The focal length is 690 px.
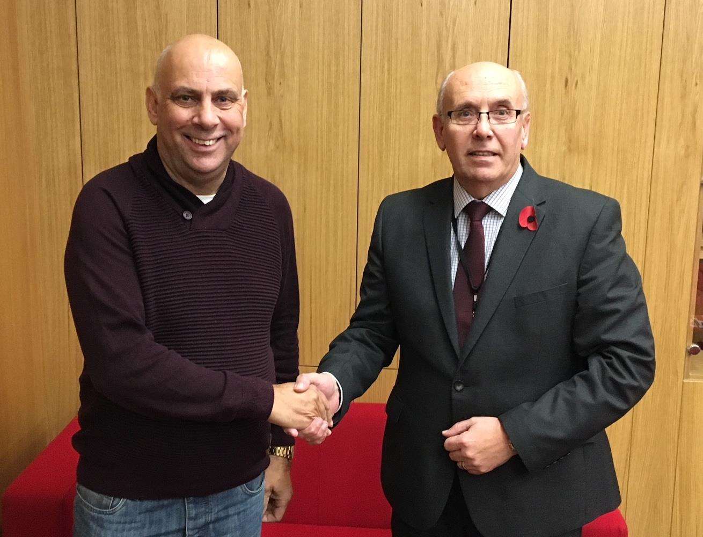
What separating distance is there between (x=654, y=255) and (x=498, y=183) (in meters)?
1.39

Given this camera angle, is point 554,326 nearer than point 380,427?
Yes

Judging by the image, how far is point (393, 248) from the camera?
170cm

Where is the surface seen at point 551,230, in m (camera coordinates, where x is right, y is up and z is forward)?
(0.45, 0.09, 1.54)

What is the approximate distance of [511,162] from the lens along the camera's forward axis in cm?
159

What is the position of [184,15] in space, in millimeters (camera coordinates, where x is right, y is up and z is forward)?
(-635, 962, 2629)

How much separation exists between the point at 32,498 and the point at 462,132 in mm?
1673

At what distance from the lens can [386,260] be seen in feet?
5.60

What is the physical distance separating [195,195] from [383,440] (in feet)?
2.49

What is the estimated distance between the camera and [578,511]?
154 centimetres

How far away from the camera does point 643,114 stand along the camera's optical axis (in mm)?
2619

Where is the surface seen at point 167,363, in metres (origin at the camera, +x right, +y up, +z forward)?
(-0.37, -0.19, 1.37)

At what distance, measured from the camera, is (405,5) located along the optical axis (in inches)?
102

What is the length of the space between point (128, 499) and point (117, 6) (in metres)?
1.94

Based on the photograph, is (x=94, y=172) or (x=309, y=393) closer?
(x=309, y=393)

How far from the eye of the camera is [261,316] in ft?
5.12

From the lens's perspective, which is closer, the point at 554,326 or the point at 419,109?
the point at 554,326

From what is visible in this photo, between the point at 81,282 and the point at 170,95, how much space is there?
17.4 inches

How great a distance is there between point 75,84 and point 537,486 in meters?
2.22

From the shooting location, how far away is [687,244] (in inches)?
106

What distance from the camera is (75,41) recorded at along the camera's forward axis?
2.65m
